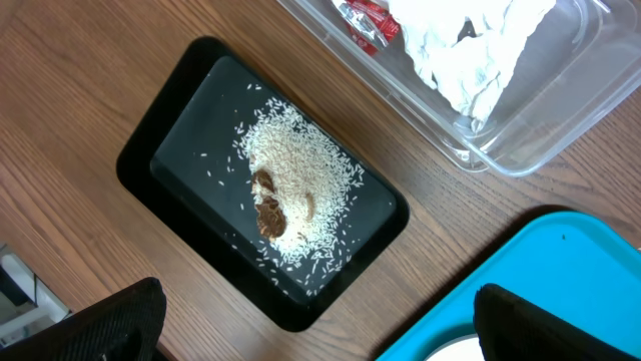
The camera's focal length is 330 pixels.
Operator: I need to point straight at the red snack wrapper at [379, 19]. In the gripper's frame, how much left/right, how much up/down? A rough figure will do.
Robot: You'd move 2 in right and 3 in up.
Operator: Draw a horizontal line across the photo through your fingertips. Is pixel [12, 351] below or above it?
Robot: Pixel [12, 351] appears below the fingertips in the photo.
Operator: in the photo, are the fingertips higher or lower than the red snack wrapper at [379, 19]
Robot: In the photo, the fingertips appear lower than the red snack wrapper at [379, 19].
